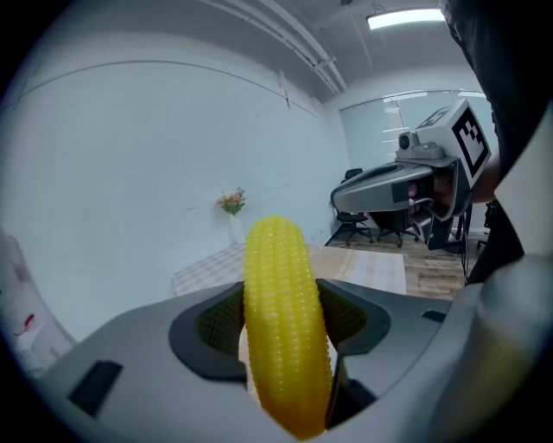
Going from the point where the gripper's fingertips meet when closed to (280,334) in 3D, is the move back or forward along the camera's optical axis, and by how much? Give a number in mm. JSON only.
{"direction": "back", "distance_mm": 51}

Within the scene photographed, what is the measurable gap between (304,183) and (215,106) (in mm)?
1145

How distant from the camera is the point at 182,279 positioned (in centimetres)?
51.3

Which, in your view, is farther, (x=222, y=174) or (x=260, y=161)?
(x=260, y=161)

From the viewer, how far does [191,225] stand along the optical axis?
0.66 m

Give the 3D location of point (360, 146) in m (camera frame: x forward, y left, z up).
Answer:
(1.953, -1.522, 1.333)

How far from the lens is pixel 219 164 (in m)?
0.77

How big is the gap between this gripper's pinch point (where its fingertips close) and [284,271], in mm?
38

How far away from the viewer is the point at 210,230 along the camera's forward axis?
0.74 metres

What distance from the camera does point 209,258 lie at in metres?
0.70

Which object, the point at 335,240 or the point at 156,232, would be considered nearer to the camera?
the point at 156,232

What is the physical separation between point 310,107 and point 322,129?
1.402 feet

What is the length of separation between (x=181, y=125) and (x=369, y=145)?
2.67m

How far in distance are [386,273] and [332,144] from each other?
8.546ft

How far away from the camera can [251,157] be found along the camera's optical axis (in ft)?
3.07

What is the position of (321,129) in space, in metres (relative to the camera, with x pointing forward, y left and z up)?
(1.905, -0.766, 1.547)

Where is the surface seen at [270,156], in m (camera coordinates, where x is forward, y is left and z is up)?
(1.084, 0.053, 0.563)

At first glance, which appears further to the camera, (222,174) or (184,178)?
(222,174)

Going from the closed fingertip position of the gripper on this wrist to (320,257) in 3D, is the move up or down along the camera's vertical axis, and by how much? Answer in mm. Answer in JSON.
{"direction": "down", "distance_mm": 101}

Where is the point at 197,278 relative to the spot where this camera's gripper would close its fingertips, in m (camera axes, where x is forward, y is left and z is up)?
(0.404, 0.371, -0.213)

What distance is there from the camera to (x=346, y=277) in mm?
368

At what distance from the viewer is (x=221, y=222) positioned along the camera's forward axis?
0.79m

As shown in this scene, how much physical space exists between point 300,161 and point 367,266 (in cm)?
132.7

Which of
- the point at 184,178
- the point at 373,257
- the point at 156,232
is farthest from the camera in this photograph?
the point at 184,178

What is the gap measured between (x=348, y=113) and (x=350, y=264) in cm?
278.8

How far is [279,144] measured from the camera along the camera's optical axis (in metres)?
1.16

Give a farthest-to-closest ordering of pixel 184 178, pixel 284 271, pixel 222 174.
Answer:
pixel 222 174 > pixel 184 178 > pixel 284 271
